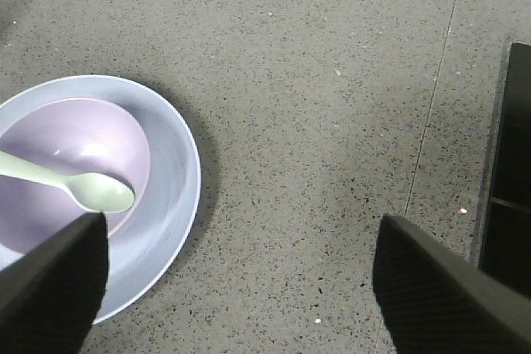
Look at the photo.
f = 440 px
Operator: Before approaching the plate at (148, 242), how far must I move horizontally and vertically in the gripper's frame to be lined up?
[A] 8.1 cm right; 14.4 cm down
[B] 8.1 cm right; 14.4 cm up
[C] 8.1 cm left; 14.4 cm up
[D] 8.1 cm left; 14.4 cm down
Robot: [D]
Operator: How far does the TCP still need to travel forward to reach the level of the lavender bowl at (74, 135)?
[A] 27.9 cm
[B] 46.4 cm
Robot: [A]
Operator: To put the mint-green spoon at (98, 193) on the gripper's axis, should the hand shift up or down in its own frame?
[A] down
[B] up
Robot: [A]
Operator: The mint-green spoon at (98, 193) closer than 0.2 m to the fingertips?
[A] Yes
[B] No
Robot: [B]
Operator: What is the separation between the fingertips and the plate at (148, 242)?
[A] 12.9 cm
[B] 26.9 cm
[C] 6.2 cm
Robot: [B]
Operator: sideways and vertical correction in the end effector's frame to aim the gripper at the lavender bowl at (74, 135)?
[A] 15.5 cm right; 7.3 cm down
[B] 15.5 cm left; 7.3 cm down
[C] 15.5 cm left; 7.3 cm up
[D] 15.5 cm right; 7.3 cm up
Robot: [B]
